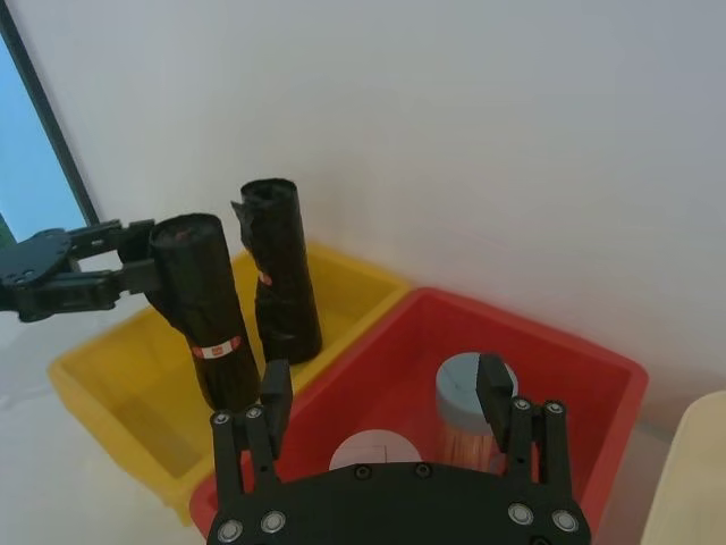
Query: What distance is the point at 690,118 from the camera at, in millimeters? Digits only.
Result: 229
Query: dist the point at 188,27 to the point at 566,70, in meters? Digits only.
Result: 0.336
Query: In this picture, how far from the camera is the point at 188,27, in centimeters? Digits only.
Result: 40.8
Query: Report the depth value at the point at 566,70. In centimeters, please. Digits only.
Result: 24.9
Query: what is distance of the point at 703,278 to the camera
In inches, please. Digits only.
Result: 10.4
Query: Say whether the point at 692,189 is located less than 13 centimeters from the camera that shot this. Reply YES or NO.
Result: NO.
